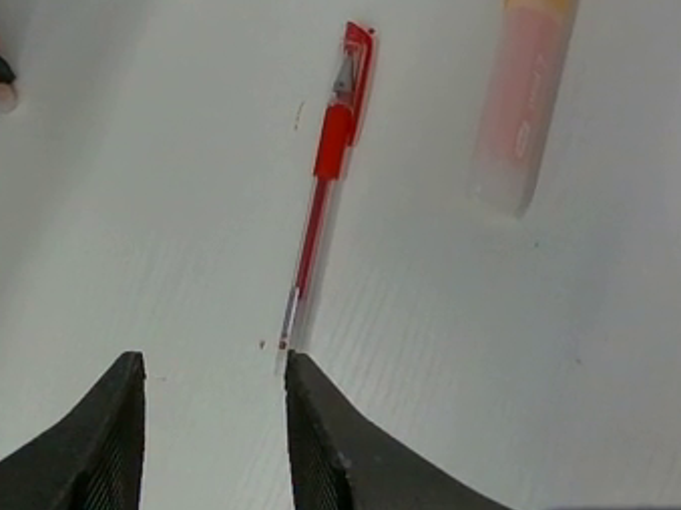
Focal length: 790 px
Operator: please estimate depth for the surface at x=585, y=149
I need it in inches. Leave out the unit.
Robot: 11.6
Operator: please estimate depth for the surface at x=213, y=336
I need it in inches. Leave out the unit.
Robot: 12.9
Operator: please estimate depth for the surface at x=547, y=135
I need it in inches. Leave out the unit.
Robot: 11.8
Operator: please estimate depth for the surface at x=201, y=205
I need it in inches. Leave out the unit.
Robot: 13.4
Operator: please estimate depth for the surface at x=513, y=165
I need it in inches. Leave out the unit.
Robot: 11.6
